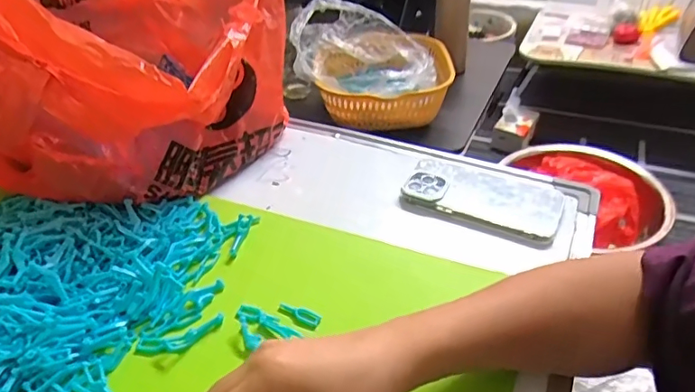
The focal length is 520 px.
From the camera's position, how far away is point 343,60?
88.4 cm

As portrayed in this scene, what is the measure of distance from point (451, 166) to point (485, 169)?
0.124 feet

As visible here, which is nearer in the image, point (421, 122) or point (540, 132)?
point (421, 122)

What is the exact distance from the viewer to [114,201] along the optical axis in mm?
515

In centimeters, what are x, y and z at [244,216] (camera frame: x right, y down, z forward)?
(-10.3, 2.0, 51.8)

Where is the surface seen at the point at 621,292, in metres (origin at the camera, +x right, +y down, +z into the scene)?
(0.193, 0.068, 0.365)

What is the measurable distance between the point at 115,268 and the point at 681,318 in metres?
0.428

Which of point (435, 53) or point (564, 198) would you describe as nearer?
point (564, 198)

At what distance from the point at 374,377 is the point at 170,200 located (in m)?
0.325

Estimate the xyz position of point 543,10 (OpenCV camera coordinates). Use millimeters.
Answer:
(572, -541, 1513)

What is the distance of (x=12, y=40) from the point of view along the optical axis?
446 millimetres

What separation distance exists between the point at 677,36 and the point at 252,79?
1.294 m

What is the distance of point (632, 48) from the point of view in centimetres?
130.6

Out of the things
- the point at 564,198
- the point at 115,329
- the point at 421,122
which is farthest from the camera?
the point at 421,122

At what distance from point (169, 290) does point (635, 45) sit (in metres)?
1.313

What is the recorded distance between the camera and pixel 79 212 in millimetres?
501

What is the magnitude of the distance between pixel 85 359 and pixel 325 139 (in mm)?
365

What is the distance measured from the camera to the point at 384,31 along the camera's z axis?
0.877m

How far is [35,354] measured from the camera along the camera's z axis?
1.243ft

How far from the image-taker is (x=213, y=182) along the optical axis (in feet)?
1.842

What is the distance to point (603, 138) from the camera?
59.54 inches

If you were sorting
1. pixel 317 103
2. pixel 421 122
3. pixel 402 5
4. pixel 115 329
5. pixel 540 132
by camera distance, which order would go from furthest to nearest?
pixel 540 132
pixel 402 5
pixel 317 103
pixel 421 122
pixel 115 329
